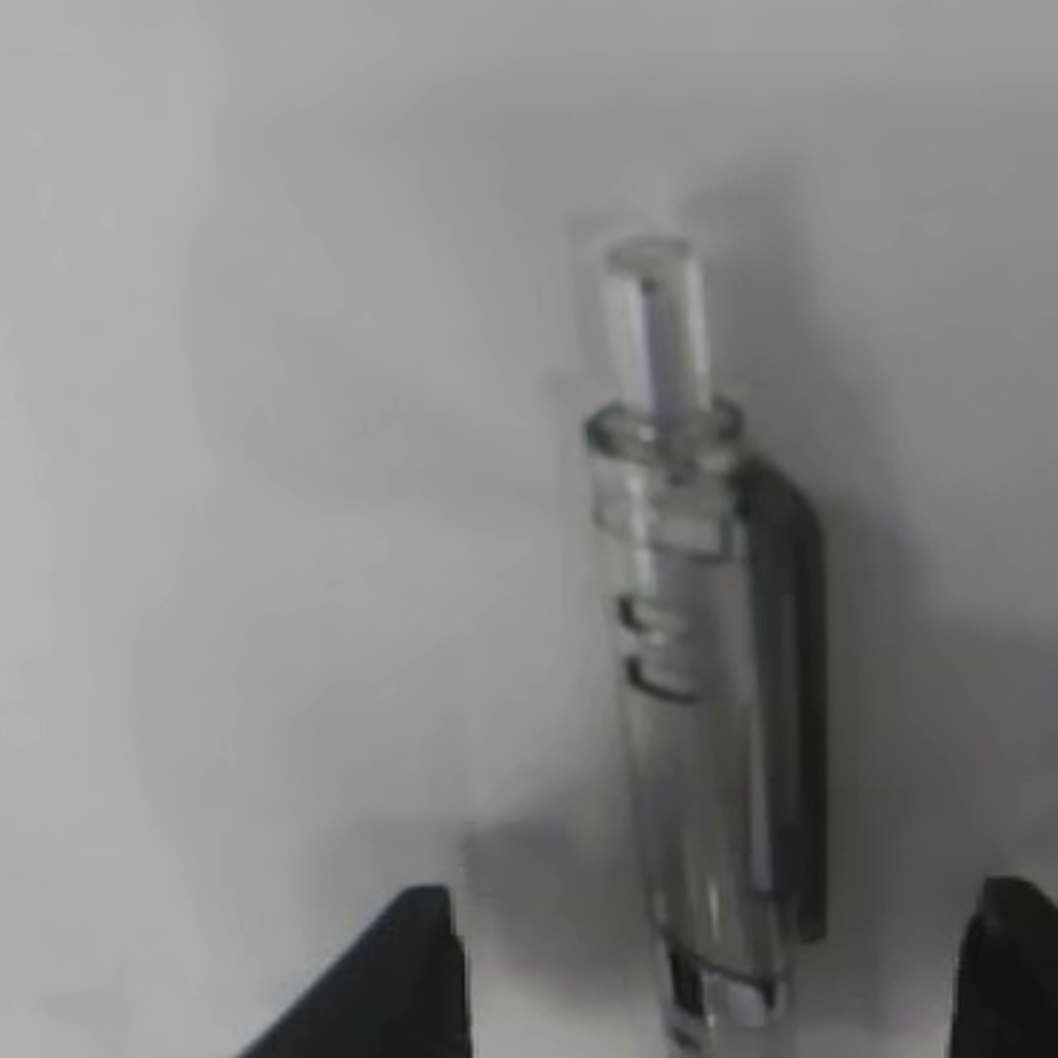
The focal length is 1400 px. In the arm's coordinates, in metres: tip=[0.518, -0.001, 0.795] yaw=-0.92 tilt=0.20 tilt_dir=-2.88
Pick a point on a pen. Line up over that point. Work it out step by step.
Pen: at (720, 942)
Going straight down, the gripper lands at: (705, 925)
Gap right in the image ≈ 0.001 m
Gap up in the image ≈ 0.007 m
Image right, in the arm's axes = (cos(yaw), sin(yaw)) = (cos(-0.92), sin(-0.92)) = (0.606, -0.796)
Image up, in the arm's axes = (-sin(yaw), cos(yaw)) = (0.796, 0.606)
Move = gap right × image right + gap up × image up = 0.001 × (0.606, -0.796) + 0.007 × (0.796, 0.606) = (0.006, 0.003) m
Goal = tip + move = (0.518, -0.001) + (0.006, 0.003) = (0.524, 0.002) m
Length of the move = √(0.006² + 0.003²) = 0.007 m
Lined up before the move (within 0.02 m)? 0.007 < 0.02, so yes
